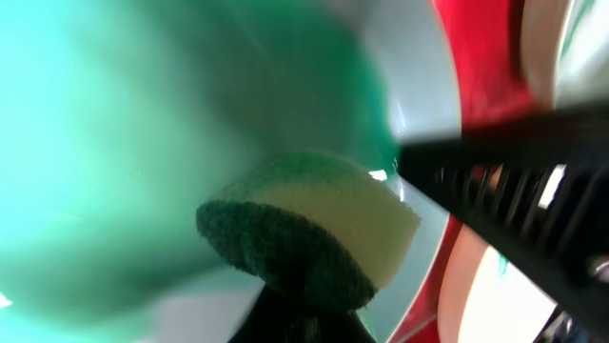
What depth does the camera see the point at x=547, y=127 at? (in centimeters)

Depth: 8.3 centimeters.

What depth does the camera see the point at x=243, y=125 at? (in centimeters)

Depth: 8.5 centimeters.

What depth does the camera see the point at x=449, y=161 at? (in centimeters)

Depth: 10.6 centimeters.

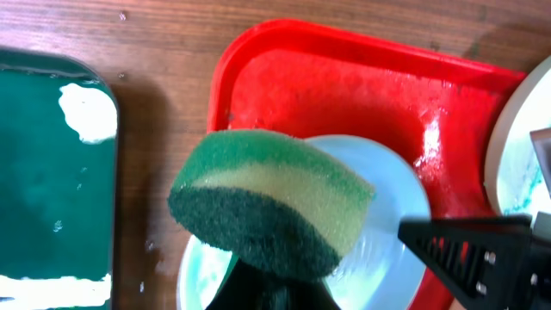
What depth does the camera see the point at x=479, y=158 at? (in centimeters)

Depth: 24.0 centimeters.

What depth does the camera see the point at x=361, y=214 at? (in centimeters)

Depth: 7.3 centimeters.

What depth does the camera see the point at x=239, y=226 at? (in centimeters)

Depth: 6.8 centimeters.

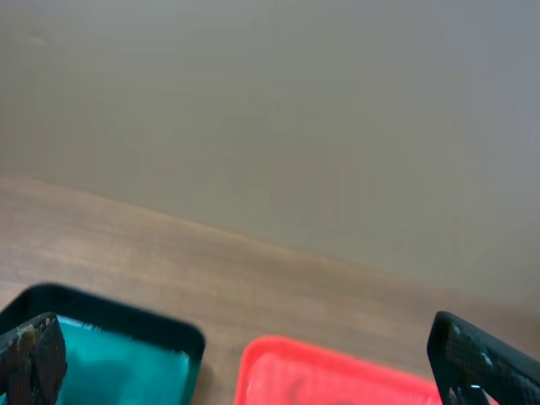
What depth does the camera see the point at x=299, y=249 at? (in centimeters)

Depth: 67.1 centimeters.

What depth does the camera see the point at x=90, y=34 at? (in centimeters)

Depth: 53.1 centimeters.

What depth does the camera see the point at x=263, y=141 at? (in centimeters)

Depth: 59.4 centimeters.

